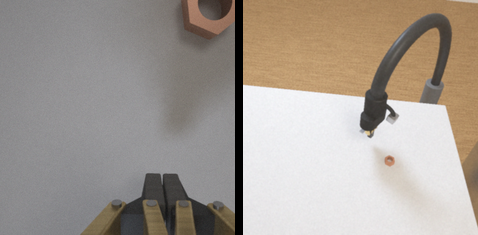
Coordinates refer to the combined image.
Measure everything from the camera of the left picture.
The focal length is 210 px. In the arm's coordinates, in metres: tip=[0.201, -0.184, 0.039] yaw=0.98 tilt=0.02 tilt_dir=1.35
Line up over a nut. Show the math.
Nut: at (205, 25)
Where the gripper would land: (157, 164)
Error right in the picture ≈ 0.025 m
Error up in the picture ≈ 0.095 m
Picture right, in the arm's axes = (cos(yaw), sin(yaw)) = (cos(0.98), sin(0.98)) = (0.557, 0.830)
Picture up, in the arm's axes = (-sin(yaw), cos(yaw)) = (-0.830, 0.557)
Move = error right × picture right + error up × picture up = 0.025 × (0.557, 0.830) + 0.095 × (-0.830, 0.557) = (-0.065, 0.074) m
New position = tip + move = (0.201, -0.184) + (-0.065, 0.074) = (0.136, -0.110) m
Distance to move = √((-0.065)² + 0.074²) = 0.098 m
Lined up before the move (within 0.02 m)? 0.098 ≥ 0.02, so no
